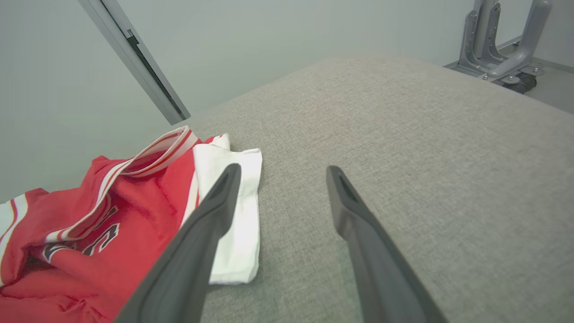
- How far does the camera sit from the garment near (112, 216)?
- The garment near (112, 216) sits about 0.204 m away.
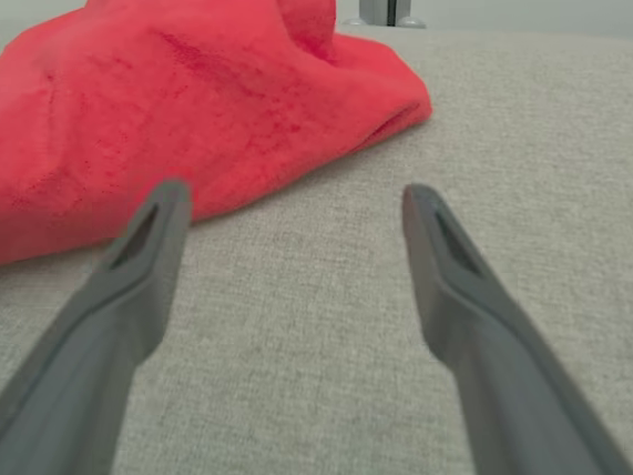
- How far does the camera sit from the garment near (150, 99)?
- The garment near (150, 99) sits about 0.199 m away.
